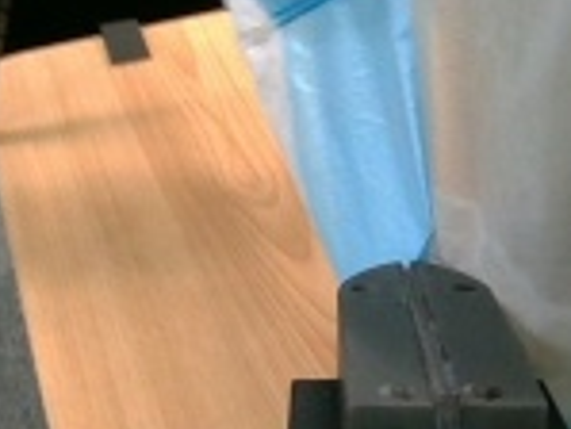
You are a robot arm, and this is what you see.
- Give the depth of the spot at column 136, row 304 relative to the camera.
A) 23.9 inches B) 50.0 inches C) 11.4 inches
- C)
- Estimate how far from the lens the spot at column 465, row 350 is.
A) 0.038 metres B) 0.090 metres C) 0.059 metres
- B)
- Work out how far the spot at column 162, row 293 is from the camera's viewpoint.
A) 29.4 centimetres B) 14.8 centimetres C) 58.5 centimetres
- A)
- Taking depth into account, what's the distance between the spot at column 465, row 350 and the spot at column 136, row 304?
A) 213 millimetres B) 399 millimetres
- A)
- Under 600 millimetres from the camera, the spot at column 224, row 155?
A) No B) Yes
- B)
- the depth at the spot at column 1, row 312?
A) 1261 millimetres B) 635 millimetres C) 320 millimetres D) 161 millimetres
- A)
